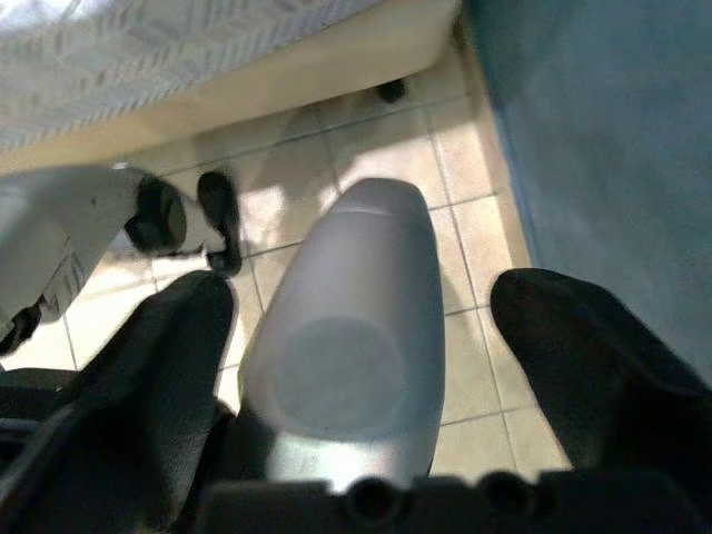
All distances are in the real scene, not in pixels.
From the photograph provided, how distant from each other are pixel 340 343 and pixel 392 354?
0.057 feet

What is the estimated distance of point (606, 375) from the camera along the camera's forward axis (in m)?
0.067

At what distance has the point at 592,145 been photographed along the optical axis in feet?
1.712

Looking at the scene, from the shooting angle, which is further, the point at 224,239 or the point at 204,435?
the point at 224,239

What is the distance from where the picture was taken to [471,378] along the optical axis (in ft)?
2.609

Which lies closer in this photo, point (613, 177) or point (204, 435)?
point (204, 435)

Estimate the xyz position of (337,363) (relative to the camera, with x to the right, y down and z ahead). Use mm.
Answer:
(-7, 32, 147)

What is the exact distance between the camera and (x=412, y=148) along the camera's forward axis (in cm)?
79.9

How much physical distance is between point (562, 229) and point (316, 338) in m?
0.590

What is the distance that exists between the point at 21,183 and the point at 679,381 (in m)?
0.338

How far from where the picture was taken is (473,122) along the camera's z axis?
794 millimetres

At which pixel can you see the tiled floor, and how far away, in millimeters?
(367, 134), 803 millimeters

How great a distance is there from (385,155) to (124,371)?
0.772 m

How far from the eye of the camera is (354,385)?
0.144 metres

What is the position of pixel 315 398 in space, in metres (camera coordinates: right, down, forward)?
(-0.014, 0.043, 0.144)

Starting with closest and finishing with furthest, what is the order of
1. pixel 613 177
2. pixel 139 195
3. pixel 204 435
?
pixel 204 435, pixel 139 195, pixel 613 177

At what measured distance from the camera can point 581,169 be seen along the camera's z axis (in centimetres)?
56.1

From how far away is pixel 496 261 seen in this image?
2.583 ft
